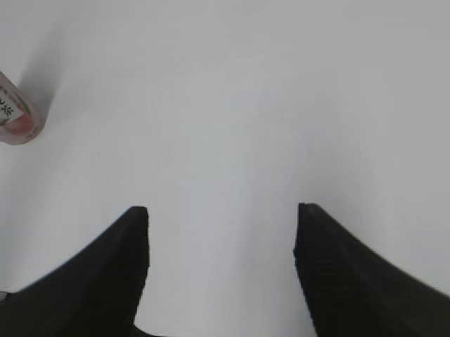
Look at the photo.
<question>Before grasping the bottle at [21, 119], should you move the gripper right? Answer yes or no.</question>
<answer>No</answer>
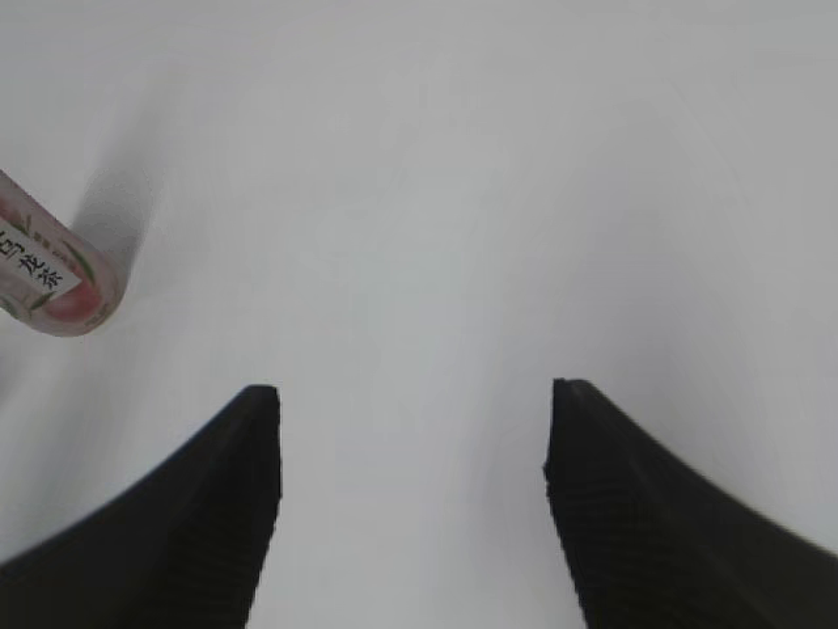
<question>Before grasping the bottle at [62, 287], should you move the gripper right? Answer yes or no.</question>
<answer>No</answer>
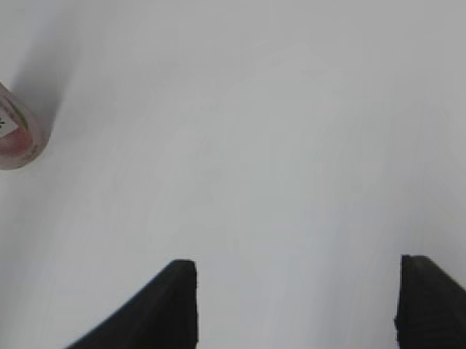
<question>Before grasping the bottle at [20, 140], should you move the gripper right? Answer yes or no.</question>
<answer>No</answer>
